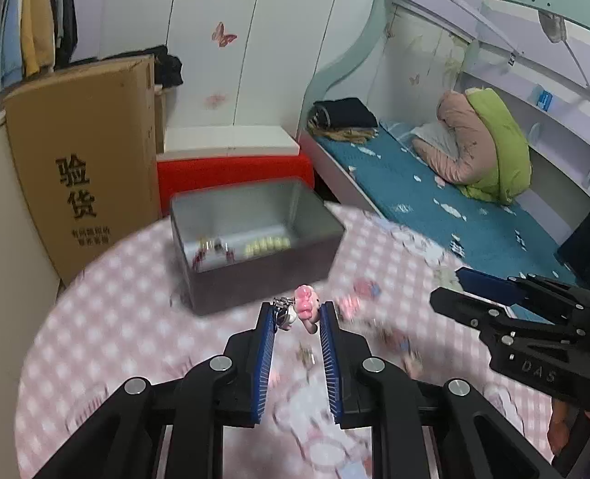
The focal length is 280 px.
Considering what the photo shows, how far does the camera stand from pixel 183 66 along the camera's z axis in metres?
1.135

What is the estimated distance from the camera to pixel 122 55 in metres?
0.822

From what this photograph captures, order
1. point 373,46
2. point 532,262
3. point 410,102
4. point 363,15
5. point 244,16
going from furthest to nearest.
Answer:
point 410,102 > point 373,46 > point 363,15 > point 244,16 > point 532,262

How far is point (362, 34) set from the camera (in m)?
1.262

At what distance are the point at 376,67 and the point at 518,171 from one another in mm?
1022

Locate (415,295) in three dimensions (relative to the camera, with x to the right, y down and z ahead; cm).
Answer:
(13.9, 6.5, 30.3)

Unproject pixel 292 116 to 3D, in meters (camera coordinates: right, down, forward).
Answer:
(-0.017, -0.717, 1.539)

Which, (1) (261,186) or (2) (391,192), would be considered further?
(2) (391,192)

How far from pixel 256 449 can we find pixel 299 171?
1.316m

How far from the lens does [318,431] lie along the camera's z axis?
17.9 cm

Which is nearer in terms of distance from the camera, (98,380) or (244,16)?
(98,380)

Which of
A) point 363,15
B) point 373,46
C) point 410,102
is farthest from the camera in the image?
point 410,102

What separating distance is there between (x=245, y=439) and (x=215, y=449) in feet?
0.521

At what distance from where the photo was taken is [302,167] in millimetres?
1371

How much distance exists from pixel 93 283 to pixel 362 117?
1.458 meters

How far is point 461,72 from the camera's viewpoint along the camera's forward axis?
158.0 cm

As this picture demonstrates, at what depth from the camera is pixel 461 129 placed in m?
1.242

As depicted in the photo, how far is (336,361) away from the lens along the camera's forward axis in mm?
80

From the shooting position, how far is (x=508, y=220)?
1.196 m

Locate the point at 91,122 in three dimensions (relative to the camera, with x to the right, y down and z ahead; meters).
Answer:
(-0.538, -0.310, 0.559)

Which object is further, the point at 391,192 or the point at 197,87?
the point at 197,87

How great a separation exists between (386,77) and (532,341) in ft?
6.003

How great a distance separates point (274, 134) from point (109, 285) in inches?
52.08
